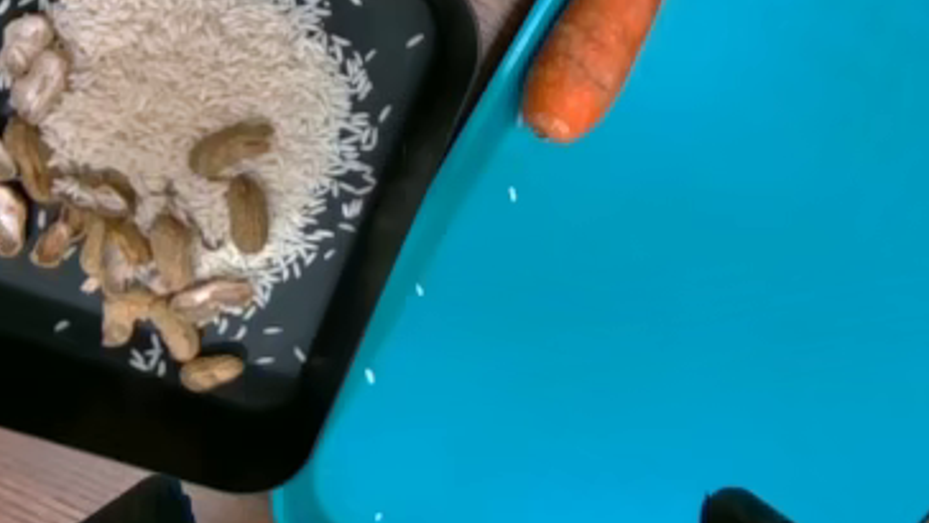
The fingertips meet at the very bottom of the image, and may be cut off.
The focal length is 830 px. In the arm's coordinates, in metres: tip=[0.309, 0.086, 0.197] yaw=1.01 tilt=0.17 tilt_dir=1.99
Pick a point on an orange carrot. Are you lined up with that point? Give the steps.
Orange carrot: at (590, 47)
Where the gripper would land: (392, 146)
Gap right in the picture ≈ 0.061 m
Gap up in the picture ≈ 0.036 m
Picture right, in the arm's axes = (cos(yaw), sin(yaw)) = (cos(1.01), sin(1.01)) = (0.532, 0.847)
Picture up, in the arm's axes = (-sin(yaw), cos(yaw)) = (-0.847, 0.532)
Move = gap right × picture right + gap up × picture up = 0.061 × (0.532, 0.847) + 0.036 × (-0.847, 0.532) = (0.002, 0.071) m
Goal = tip + move = (0.309, 0.086) + (0.002, 0.071) = (0.311, 0.157) m
Length of the move = √(0.002² + 0.071²) = 0.071 m
Lined up (within 0.02 m)? 0.071 ≥ 0.02, so no
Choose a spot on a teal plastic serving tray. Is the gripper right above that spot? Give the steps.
Teal plastic serving tray: at (761, 297)
Where the gripper would land: (392, 146)
Gap right in the picture ≈ 0.141 m
Gap up in the picture ≈ -0.060 m
Picture right, in the arm's axes = (cos(yaw), sin(yaw)) = (cos(1.01), sin(1.01)) = (0.532, 0.847)
Picture up, in the arm's axes = (-sin(yaw), cos(yaw)) = (-0.847, 0.532)
Move = gap right × picture right + gap up × picture up = 0.141 × (0.532, 0.847) + (-0.060) × (-0.847, 0.532) = (0.126, 0.088) m
Goal = tip + move = (0.309, 0.086) + (0.126, 0.088) = (0.435, 0.174) m
Length of the move = √(0.126² + 0.088²) = 0.154 m
Lined up (within 0.02 m)? 0.154 ≥ 0.02, so no
